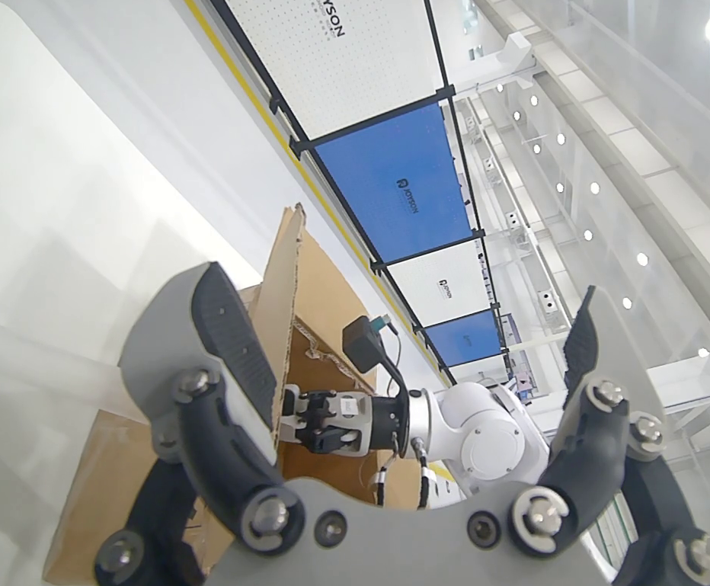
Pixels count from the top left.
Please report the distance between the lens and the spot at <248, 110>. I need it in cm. The camera is 210.8 centimeters from the spot at <248, 110>.
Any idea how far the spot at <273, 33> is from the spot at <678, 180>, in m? approx 8.404 meters
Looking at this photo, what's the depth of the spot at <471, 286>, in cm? Depth: 389.1 centimeters.
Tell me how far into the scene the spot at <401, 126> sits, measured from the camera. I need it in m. It's 2.436 meters away.
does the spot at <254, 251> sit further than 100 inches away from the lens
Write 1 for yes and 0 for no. 0
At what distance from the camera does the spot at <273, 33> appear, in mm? The camera is 1995 millimeters from the spot at <273, 33>.
